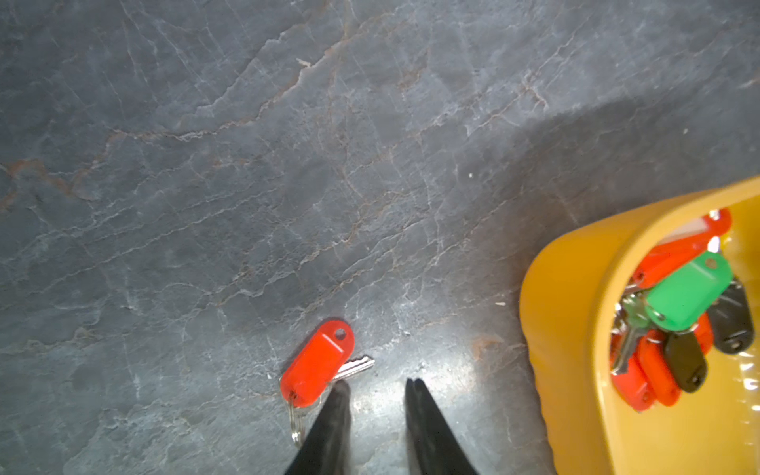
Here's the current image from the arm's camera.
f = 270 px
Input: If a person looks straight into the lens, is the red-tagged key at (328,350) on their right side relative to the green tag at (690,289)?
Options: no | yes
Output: yes
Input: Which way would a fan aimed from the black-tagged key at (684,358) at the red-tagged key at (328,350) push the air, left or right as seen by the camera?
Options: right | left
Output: left
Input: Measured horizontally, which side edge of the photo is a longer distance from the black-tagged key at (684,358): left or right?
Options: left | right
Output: left
